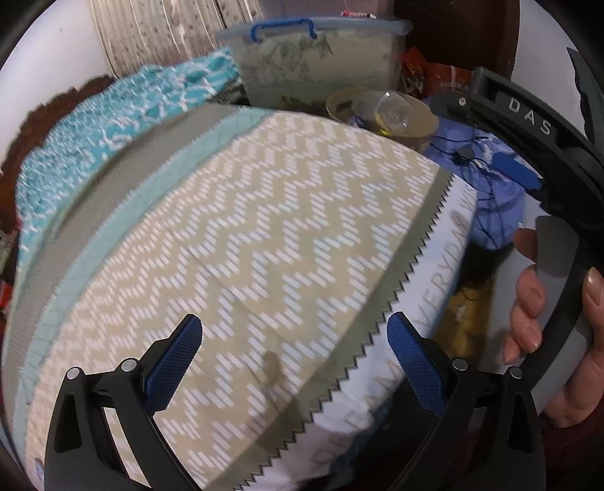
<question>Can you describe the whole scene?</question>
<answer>A wide-angle view looks across a surface covered in beige fabric with a white zigzag pattern, with grey and teal bands and a turquoise patterned cloth beyond it. A clear plastic storage bin with a blue handle stands at the back, near a round container and some dark cables on a blue-purple cloth. Two dark gripper fingers reach in from the bottom, and a person's hand is at the right edge.</answer>
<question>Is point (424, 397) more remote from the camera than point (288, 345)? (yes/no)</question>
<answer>no</answer>
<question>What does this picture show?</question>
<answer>A gripper with two dark fingers is held over a patterned cloth surface that looks like a bed, with a clear plastic bin and other household items behind it.</answer>
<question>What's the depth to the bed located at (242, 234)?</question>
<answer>~21.4 cm</answer>
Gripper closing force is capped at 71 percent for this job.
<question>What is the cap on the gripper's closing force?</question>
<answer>71 percent</answer>
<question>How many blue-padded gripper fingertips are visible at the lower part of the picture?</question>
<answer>Two</answer>
